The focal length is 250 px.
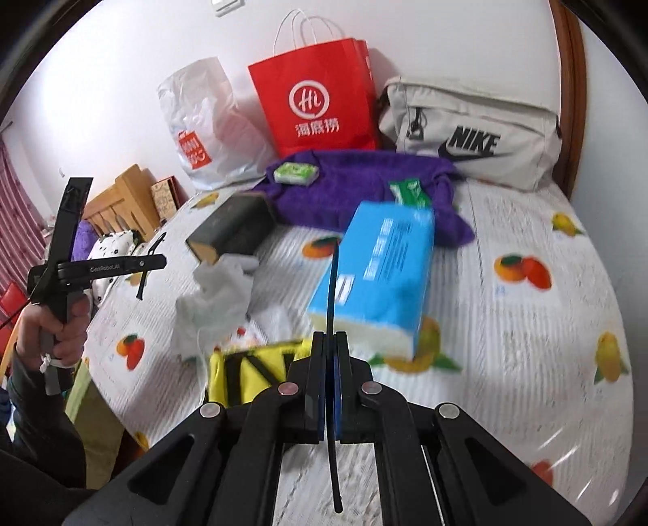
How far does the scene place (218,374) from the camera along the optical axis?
6.90 inches

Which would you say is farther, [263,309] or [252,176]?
[252,176]

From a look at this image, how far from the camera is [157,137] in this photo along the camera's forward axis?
25.97 inches

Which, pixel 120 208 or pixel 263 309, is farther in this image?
pixel 120 208

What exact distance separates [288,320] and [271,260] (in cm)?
11.4

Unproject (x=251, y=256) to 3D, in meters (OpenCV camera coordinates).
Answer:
(-0.114, -0.027, 0.354)

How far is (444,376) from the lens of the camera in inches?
7.37

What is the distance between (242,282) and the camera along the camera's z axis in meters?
0.280

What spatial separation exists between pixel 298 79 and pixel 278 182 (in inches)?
8.76

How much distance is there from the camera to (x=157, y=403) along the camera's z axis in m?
0.213

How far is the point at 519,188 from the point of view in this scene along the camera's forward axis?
1.120 feet

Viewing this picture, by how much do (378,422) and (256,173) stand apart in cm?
57.5

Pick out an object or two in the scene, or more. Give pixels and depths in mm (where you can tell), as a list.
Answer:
- blue tissue pack (381, 275): 202 mm
- purple towel (352, 186): 418 mm
- yellow mesh pouch (251, 376)
- crumpled white cloth (219, 295): 286 mm
- grey Nike bag (470, 134): 323 mm

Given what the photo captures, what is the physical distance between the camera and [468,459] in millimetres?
43

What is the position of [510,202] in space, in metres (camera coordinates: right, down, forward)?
(0.300, -0.121, 0.322)

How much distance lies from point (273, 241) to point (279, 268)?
0.060 m

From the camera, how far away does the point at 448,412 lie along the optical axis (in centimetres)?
6.3

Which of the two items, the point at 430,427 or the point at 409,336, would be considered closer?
the point at 430,427
